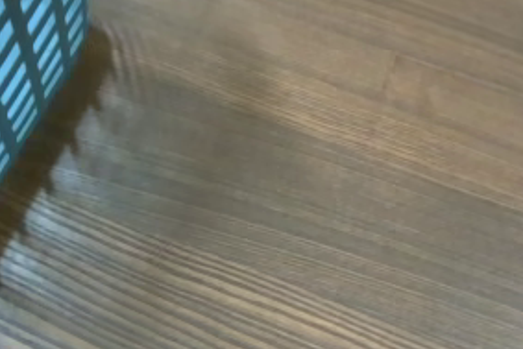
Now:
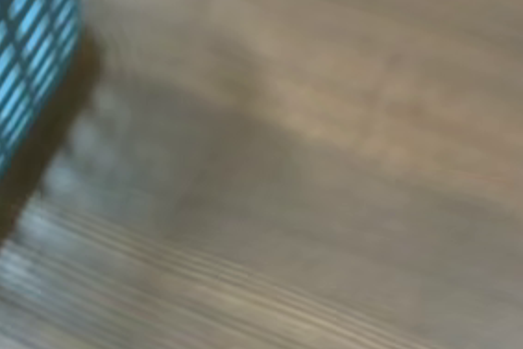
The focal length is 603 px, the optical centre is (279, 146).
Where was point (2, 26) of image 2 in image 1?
[11, 24]
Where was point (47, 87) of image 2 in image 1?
[54, 84]
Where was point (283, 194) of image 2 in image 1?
[289, 193]
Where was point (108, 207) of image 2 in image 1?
[113, 205]
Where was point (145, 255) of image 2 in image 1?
[150, 253]
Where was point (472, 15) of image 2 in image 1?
[479, 15]
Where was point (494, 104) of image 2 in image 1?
[501, 104]
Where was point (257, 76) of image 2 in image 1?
[264, 75]
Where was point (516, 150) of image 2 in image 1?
out of view
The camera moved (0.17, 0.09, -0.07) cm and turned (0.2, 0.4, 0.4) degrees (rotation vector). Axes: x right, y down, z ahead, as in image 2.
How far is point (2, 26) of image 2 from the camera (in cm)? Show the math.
Match in image 1: (11, 24)
Lens distortion: small
Corrected for the turn = (11, 24) rotated by (-0.2, -0.4, -0.4) degrees = (5, 28)
Parallax in x = 5 - 2 = 3 px, too small to triangulate
Estimated depth ≈ 29.9 cm
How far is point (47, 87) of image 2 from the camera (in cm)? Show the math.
Match in image 1: (54, 84)
Lens distortion: small
Corrected for the turn = (54, 84) rotated by (-0.2, -0.4, -0.4) degrees = (49, 88)
Parallax in x = 49 - 47 = 2 px, too small to triangulate
Estimated depth ≈ 42.3 cm
